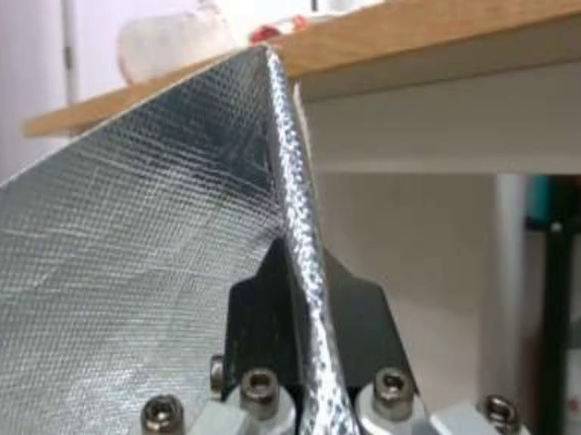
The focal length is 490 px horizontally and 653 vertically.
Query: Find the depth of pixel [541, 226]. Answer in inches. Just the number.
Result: 38.5
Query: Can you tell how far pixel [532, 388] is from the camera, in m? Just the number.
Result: 1.035
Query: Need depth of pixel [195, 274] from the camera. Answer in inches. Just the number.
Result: 7.0
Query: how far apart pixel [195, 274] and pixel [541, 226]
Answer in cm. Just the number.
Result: 95.3
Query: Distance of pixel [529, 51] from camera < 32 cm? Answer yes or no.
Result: Yes.
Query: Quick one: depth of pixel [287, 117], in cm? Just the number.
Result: 15.2
